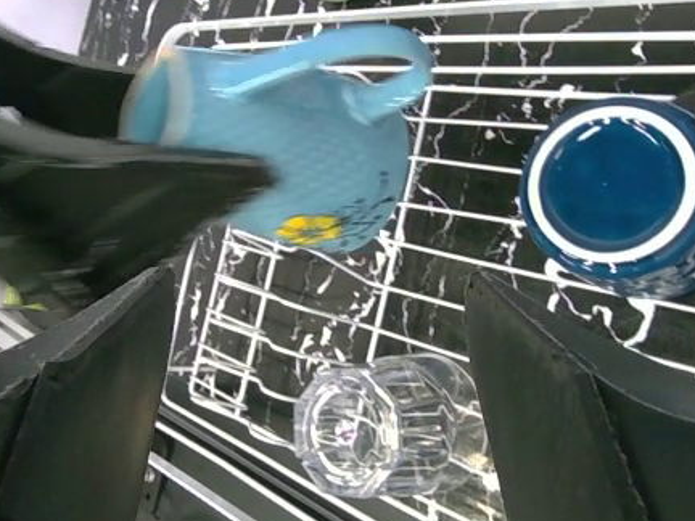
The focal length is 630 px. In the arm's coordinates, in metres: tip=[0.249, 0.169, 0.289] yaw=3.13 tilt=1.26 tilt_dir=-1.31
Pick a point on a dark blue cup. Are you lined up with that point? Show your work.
Dark blue cup: at (628, 184)
Where the gripper would land, going straight down: (630, 343)
Error right in the image ≈ 0.034 m
Error up in the image ≈ 0.060 m
Image right, in the arm's axes = (cos(yaw), sin(yaw)) = (cos(3.13), sin(3.13)) = (-1.000, 0.012)
Image up, in the arm's axes = (-sin(yaw), cos(yaw)) = (-0.012, -1.000)
Move = error right × image right + error up × image up = 0.034 × (-1.000, 0.012) + 0.060 × (-0.012, -1.000) = (-0.035, -0.060) m
Target = tip + move = (0.249, 0.169) + (-0.035, -0.060) = (0.214, 0.109) m
Length of the move = √((-0.035)² + (-0.060)²) = 0.069 m
Lined up (within 0.02 m)? 0.069 ≥ 0.02, so no
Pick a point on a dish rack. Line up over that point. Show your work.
Dish rack: at (271, 312)
Where the gripper would land, going straight down: (630, 343)
Error right in the image ≈ -0.273 m
Error up in the image ≈ 0.039 m
Image right, in the arm's axes = (cos(yaw), sin(yaw)) = (cos(3.13), sin(3.13)) = (-1.000, 0.012)
Image up, in the arm's axes = (-sin(yaw), cos(yaw)) = (-0.012, -1.000)
Move = error right × image right + error up × image up = -0.273 × (-1.000, 0.012) + 0.039 × (-0.012, -1.000) = (0.273, -0.042) m
Target = tip + move = (0.249, 0.169) + (0.273, -0.042) = (0.522, 0.127) m
Length of the move = √(0.273² + (-0.042)²) = 0.276 m
Lined up already (within 0.02 m)? 0.276 ≥ 0.02, so no
